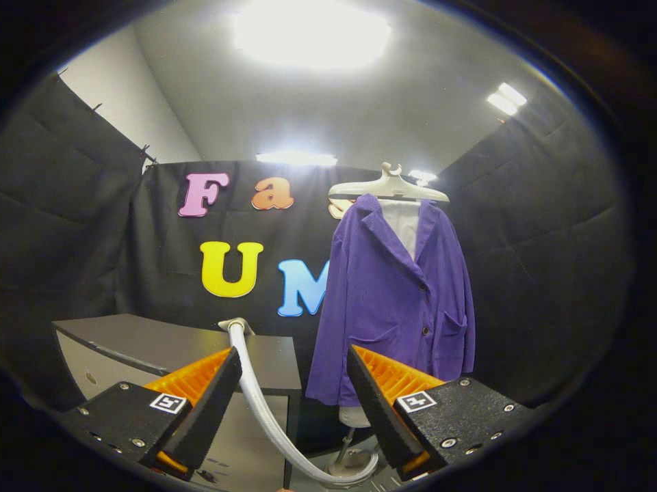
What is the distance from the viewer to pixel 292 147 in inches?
95.82

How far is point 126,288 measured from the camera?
0.71 metres

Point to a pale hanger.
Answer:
(389,186)

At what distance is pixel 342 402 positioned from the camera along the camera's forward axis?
0.36 m

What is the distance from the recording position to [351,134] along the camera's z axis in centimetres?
223.2

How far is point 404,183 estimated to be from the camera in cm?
61.0

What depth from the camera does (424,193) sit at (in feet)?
2.00

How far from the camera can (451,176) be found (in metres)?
1.10

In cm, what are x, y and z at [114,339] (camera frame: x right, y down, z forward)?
(-43.0, 22.2, 26.0)

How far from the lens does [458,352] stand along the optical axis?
43.7 centimetres

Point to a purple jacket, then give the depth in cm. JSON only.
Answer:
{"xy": [395, 293], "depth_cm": 47.7}

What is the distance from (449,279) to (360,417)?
1.403 feet

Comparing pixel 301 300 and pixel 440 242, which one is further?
pixel 301 300

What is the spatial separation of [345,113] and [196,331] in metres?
2.33

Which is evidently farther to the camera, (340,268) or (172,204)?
(172,204)

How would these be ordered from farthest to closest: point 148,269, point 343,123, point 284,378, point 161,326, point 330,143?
point 330,143
point 343,123
point 148,269
point 161,326
point 284,378

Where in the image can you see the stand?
[352, 465]

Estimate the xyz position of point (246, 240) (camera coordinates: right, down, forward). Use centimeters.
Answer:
(-38.3, -3.4, 99.7)

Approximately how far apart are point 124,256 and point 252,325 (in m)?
0.74

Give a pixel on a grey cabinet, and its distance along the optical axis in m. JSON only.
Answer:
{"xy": [150, 342], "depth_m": 0.310}

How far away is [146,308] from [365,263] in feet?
3.22
